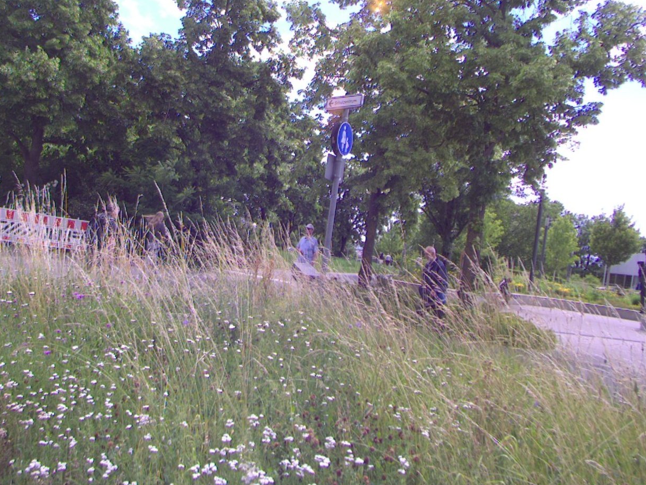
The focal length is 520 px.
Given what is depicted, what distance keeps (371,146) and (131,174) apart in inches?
382

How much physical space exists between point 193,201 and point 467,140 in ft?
31.2

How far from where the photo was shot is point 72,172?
60.5 ft

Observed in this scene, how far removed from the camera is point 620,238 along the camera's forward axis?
3316cm

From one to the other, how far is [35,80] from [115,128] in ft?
10.4

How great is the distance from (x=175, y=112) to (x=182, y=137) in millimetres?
1164

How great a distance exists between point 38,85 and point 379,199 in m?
10.6

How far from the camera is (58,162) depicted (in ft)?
59.1

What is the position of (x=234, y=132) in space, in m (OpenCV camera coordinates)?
(-3.11, -3.72, 17.94)

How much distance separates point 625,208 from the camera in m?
34.2

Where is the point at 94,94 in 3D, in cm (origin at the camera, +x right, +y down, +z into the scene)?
(-755, -472, 1635)

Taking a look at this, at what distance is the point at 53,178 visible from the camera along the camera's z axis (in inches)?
732

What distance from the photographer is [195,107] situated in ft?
58.0

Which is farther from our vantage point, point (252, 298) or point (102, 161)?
point (102, 161)

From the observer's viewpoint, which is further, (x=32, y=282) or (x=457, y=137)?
(x=457, y=137)

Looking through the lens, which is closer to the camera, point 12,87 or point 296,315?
point 296,315

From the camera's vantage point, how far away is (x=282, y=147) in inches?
755

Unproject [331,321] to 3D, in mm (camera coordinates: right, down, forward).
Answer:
(75, 806, 5617)

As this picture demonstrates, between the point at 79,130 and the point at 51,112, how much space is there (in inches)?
62.0

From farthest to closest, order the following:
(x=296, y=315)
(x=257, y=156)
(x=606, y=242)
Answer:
(x=606, y=242) > (x=257, y=156) > (x=296, y=315)

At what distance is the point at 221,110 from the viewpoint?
1770cm

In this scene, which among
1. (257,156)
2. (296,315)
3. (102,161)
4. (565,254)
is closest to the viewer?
(296,315)

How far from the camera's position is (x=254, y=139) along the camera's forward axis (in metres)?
18.3
